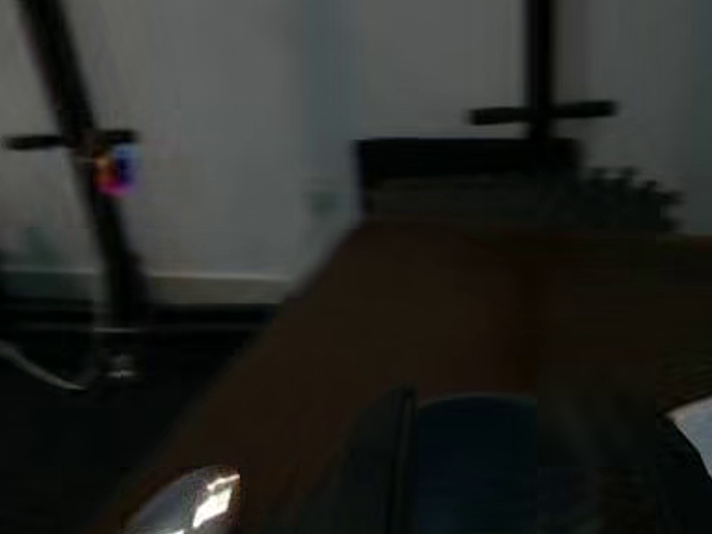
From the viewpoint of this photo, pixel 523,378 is 16.6 in away.
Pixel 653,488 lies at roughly 3.0 in from the camera.
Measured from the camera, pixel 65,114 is 56.2 in away.
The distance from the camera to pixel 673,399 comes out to 15.2 in.
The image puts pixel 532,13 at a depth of 48.8 in.
